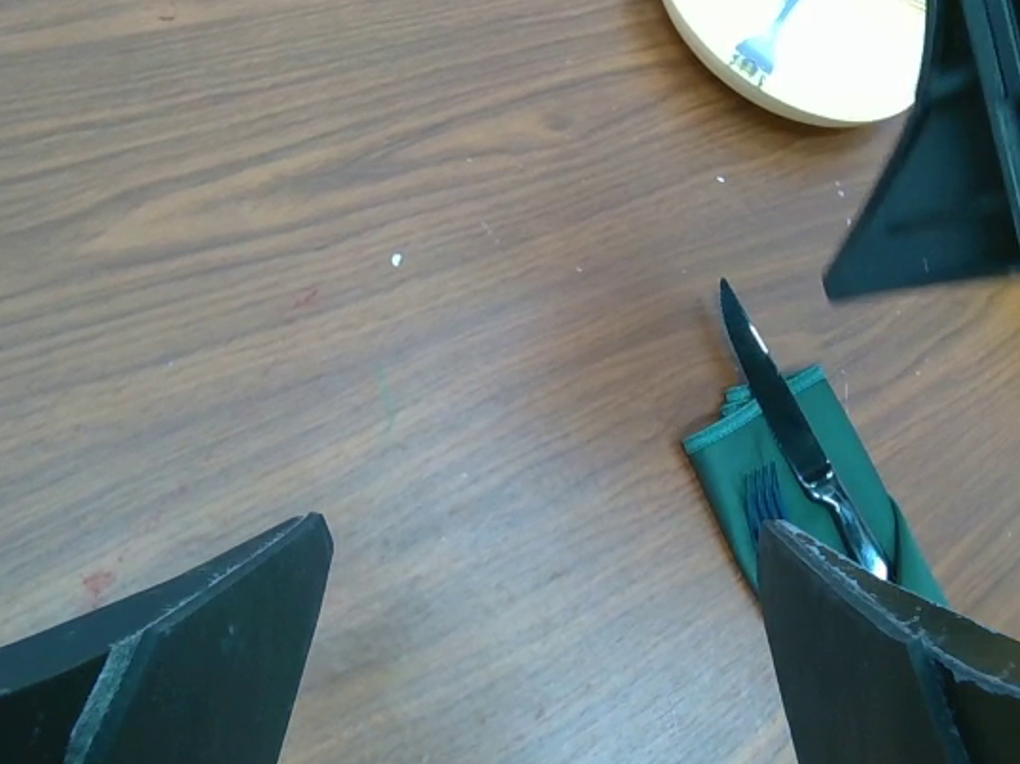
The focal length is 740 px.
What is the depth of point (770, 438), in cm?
35.6
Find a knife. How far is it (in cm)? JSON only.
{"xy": [806, 457], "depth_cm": 35.7}
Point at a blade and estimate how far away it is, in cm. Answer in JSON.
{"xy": [782, 410], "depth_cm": 36.0}
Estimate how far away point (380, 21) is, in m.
0.37
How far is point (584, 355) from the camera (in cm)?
35.2
